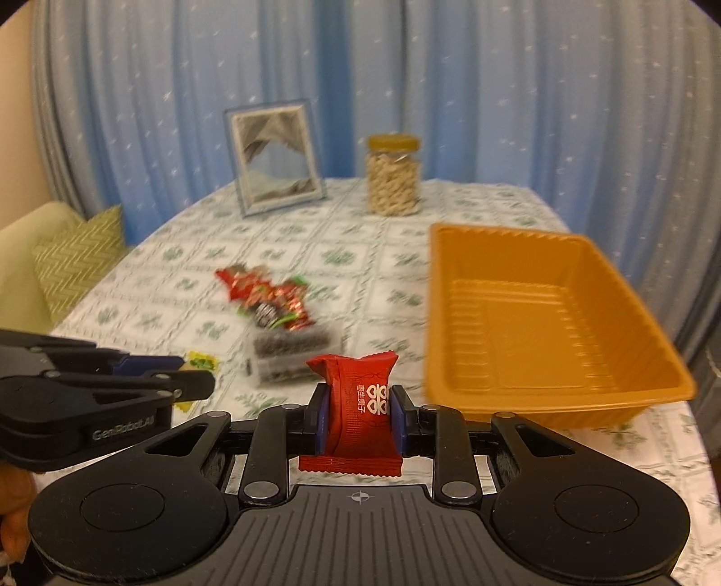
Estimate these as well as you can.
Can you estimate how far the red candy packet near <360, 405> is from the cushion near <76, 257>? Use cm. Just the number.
112.9

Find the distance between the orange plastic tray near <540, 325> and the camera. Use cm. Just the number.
32.4

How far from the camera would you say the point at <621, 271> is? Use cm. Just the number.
81.6

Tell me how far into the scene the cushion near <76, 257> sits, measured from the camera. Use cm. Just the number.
78.1

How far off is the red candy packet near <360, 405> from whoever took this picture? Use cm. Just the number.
12.5

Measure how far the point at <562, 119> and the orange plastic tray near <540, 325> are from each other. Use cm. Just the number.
72.6

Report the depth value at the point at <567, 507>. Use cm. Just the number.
4.6

